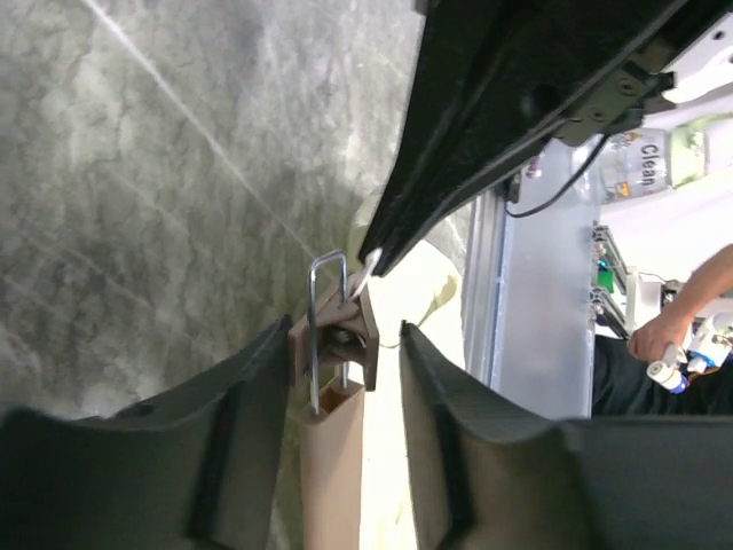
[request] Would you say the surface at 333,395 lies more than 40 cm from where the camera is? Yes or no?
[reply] no
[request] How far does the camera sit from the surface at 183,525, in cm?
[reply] 6.8 cm
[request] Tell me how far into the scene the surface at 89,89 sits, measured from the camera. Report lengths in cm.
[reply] 15.9 cm
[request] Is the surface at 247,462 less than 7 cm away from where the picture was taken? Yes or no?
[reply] no
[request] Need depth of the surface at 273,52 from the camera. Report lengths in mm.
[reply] 227 mm
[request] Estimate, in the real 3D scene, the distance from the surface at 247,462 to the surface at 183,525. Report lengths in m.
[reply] 0.026 m
